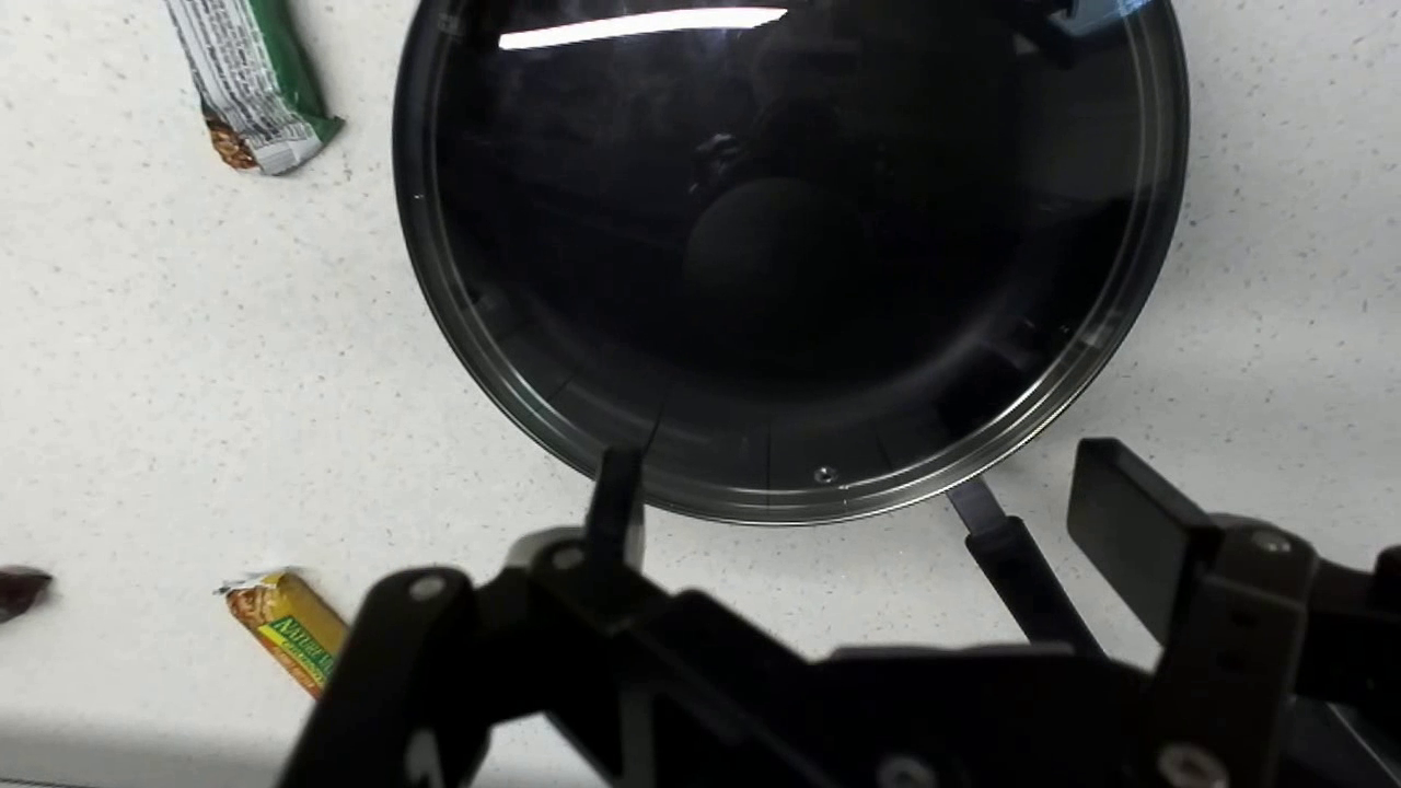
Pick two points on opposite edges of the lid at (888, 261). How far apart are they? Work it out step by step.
Physical span ≈ 27.7 cm
Endpoints: (414, 261), (1160, 261)
Span in pixels = 1160 - 414 = 746 px
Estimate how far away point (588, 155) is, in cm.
33.9
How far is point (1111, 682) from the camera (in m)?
0.09
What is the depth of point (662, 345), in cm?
38.2
